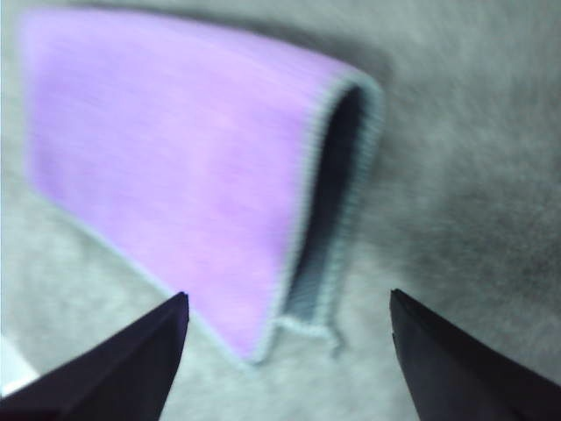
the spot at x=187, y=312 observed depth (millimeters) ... 120
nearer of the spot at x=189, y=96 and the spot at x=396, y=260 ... spot at x=396, y=260
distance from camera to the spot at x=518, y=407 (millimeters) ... 67
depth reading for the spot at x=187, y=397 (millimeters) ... 209
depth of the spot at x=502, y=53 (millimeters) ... 108
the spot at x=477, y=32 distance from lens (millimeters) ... 111
